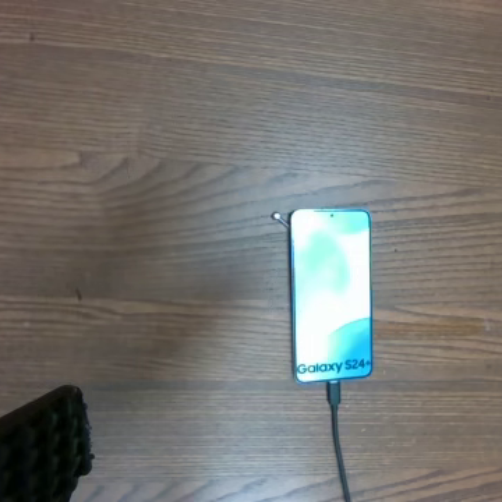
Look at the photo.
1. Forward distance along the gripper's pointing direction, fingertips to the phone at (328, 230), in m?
0.31 m.
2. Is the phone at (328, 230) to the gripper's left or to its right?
Right.
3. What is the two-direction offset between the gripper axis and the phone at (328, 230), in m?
Right 0.02 m, down 0.09 m.
